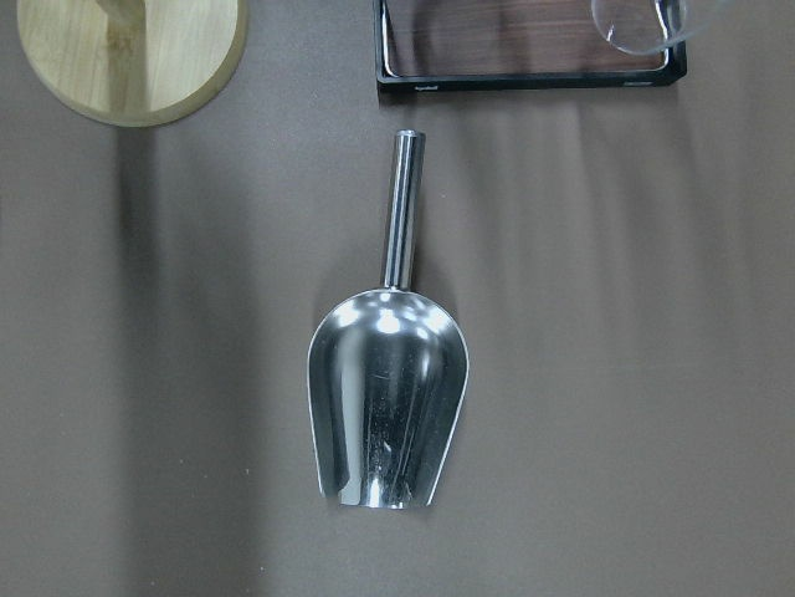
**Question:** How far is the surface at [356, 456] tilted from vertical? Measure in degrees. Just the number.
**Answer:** 77

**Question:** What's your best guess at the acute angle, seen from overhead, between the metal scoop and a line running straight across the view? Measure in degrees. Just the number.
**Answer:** 89

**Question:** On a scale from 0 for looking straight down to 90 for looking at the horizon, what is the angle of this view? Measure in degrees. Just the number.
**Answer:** 4

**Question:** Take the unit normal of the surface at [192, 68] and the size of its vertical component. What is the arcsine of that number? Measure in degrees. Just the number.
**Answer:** 90

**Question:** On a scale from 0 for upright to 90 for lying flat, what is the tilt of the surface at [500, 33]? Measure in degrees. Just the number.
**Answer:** 88

